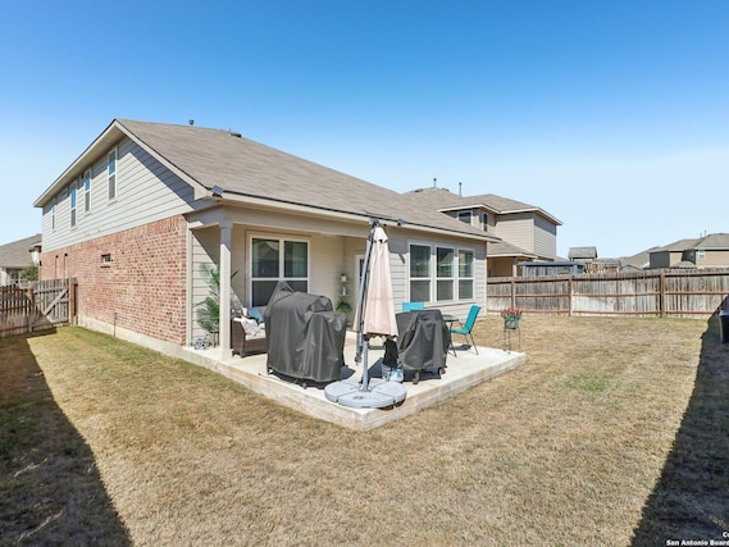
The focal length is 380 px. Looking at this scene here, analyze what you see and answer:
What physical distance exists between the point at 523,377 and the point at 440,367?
79.5 inches

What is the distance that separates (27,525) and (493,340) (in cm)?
965

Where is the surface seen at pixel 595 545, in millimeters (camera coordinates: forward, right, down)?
(2519, 1538, 1808)

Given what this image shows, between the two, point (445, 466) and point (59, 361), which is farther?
point (59, 361)

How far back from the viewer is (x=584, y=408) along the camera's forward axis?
5201 millimetres

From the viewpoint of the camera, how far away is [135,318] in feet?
31.5

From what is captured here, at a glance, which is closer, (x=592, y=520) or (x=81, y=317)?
(x=592, y=520)

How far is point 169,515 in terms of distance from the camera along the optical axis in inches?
113

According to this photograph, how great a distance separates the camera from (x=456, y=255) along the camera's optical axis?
13496 mm

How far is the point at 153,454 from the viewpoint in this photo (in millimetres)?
3894

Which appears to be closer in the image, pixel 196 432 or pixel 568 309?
pixel 196 432

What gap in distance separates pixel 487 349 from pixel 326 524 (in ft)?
21.4

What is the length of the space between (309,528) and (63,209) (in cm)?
1791

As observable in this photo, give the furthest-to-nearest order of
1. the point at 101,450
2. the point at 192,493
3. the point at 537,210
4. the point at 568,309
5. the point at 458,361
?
the point at 537,210 > the point at 568,309 > the point at 458,361 > the point at 101,450 > the point at 192,493

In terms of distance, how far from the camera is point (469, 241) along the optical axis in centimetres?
1426

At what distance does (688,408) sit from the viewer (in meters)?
5.08

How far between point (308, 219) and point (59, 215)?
13.9m

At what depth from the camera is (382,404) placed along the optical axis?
4644 millimetres

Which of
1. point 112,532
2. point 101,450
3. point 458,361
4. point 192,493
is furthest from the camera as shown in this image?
point 458,361

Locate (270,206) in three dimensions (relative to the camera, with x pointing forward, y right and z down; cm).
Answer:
(731, -179, -128)

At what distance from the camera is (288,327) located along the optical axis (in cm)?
555

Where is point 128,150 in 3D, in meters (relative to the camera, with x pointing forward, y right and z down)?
(10.19, -6.30, -3.29)

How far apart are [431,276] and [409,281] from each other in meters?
1.18
